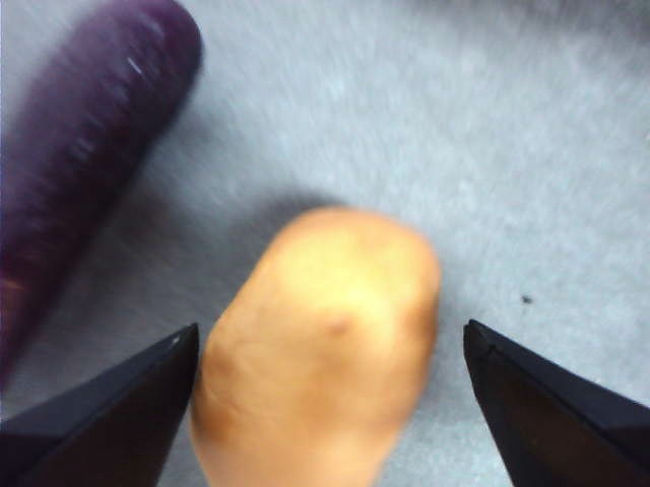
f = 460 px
Out of the potato at pixel column 320, row 336 and the spot at pixel column 506, row 99, which is closer in?
Answer: The potato at pixel column 320, row 336 is the nearer one.
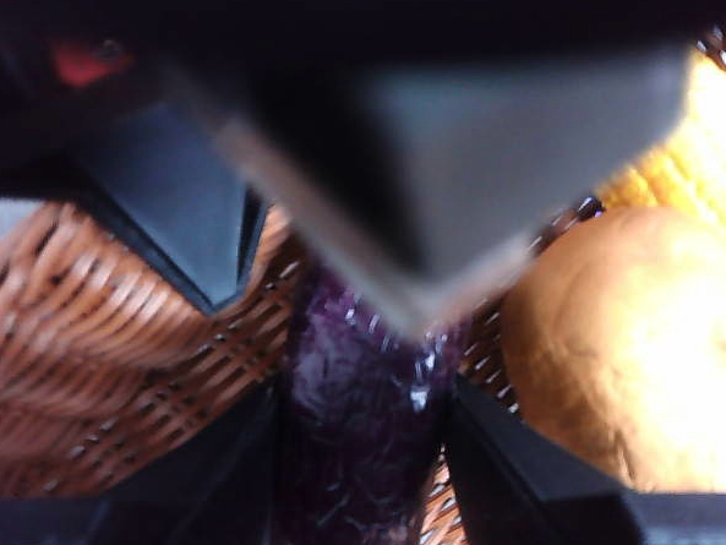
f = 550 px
Out of the spot at pixel column 159, row 507 and the spot at pixel column 351, row 413, which is closer in?
Answer: The spot at pixel column 159, row 507 is the nearer one.
